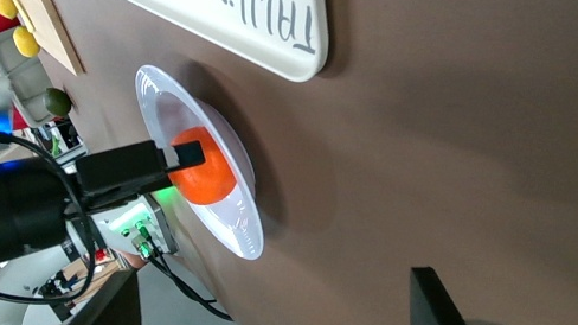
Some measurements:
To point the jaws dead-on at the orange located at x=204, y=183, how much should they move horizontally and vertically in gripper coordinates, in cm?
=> Left by 7.9 centimetres, then down by 3.7 centimetres.
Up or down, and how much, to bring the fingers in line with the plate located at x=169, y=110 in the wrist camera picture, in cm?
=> Up by 1.8 centimetres.
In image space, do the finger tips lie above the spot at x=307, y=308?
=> Yes.
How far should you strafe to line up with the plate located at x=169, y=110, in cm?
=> Left by 13.1 centimetres.
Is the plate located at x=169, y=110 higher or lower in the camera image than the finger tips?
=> Higher.
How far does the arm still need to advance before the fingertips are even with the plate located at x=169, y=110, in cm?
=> 32.8 centimetres.
